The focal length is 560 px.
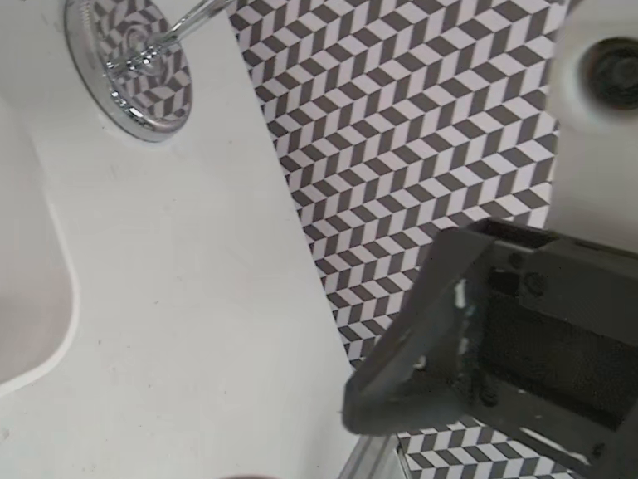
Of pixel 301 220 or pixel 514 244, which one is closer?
pixel 514 244

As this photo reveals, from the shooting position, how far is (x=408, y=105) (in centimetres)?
75.7

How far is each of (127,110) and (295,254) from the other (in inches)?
12.63

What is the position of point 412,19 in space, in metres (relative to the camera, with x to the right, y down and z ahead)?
(0.109, -0.256, 0.732)

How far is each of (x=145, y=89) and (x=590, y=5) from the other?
419 millimetres

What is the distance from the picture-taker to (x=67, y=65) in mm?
447

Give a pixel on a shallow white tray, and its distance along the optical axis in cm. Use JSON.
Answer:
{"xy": [41, 247], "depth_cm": 32.1}

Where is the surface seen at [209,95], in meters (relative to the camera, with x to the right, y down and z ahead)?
(-0.133, -0.160, 0.657)

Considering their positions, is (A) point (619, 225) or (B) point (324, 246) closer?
(A) point (619, 225)

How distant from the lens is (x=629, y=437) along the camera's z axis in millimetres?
146

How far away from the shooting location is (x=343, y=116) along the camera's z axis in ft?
2.574

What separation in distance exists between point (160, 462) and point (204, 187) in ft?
0.898

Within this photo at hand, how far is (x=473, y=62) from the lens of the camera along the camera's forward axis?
72.3cm

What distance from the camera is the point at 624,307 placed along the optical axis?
0.183 m

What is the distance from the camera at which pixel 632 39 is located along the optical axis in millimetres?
161

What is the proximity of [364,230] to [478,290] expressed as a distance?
0.613 metres

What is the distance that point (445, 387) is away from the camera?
20.3 centimetres

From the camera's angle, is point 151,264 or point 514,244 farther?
point 151,264
